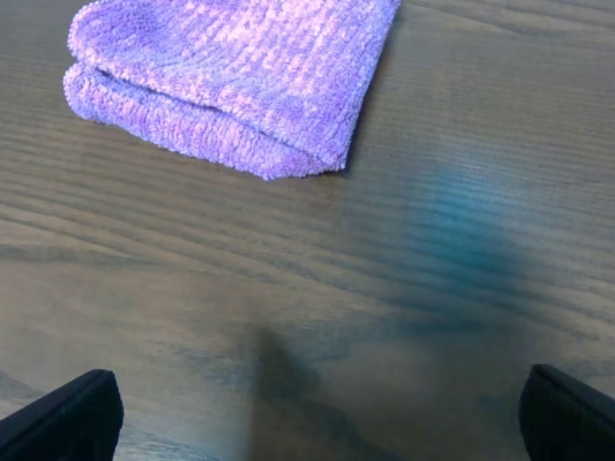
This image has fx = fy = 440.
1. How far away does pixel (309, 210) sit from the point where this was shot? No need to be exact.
21 centimeters
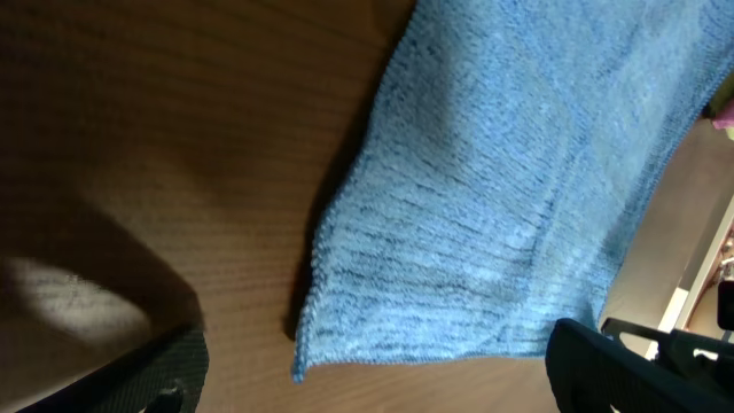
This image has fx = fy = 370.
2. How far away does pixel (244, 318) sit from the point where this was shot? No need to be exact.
11 centimeters
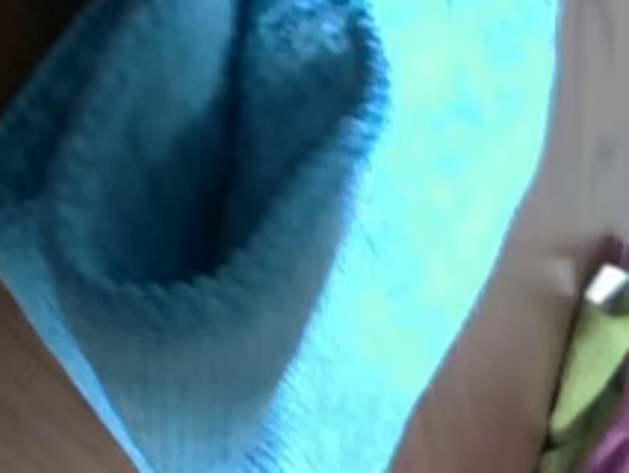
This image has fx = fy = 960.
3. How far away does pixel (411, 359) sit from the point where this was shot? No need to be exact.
22 centimeters
